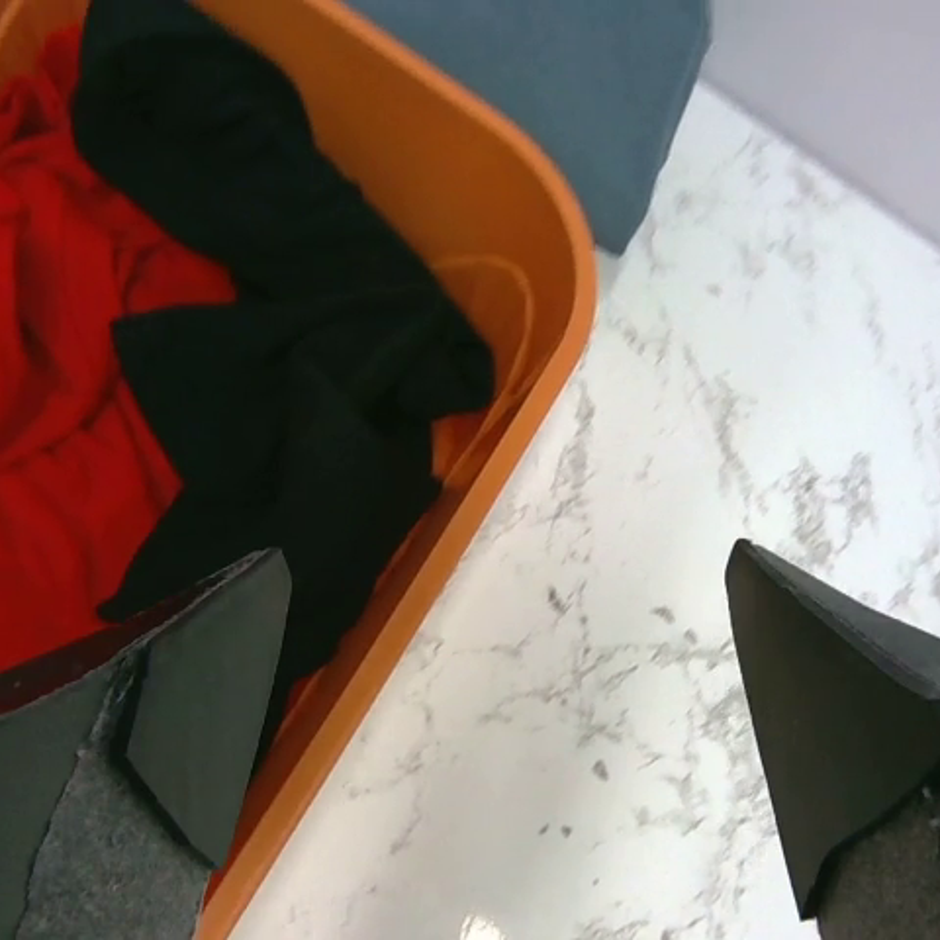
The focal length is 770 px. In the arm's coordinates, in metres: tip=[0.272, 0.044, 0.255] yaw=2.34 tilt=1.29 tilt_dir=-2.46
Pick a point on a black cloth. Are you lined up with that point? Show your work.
Black cloth: at (290, 400)
Going straight down, the gripper lands at: (419, 644)
Error right in the image ≈ -0.045 m
Error up in the image ≈ 0.106 m
Image right, in the arm's axes = (cos(yaw), sin(yaw)) = (cos(2.34), sin(2.34)) = (-0.696, 0.718)
Image up, in the arm's axes = (-sin(yaw), cos(yaw)) = (-0.718, -0.696)
Move = error right × image right + error up × image up = -0.045 × (-0.696, 0.718) + 0.106 × (-0.718, -0.696) = (-0.045, -0.106) m
Goal = tip + move = (0.272, 0.044) + (-0.045, -0.106) = (0.227, -0.062) m
Distance to move = √((-0.045)² + (-0.106)²) = 0.115 m
Lined up (within 0.02 m)? 0.115 ≥ 0.02, so no
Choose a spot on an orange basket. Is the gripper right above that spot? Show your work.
Orange basket: at (437, 161)
Going straight down, the gripper lands at: (419, 644)
Error right in the image ≈ 0.001 m
Error up in the image ≈ 0.199 m
Image right, in the arm's axes = (cos(yaw), sin(yaw)) = (cos(2.34), sin(2.34)) = (-0.696, 0.718)
Image up, in the arm's axes = (-sin(yaw), cos(yaw)) = (-0.718, -0.696)
Move = error right × image right + error up × image up = 0.001 × (-0.696, 0.718) + 0.199 × (-0.718, -0.696) = (-0.144, -0.138) m
Goal = tip + move = (0.272, 0.044) + (-0.144, -0.138) = (0.128, -0.094) m
Distance to move = √((-0.144)² + (-0.138)²) = 0.199 m
Lined up (within 0.02 m)? 0.199 ≥ 0.02, so no
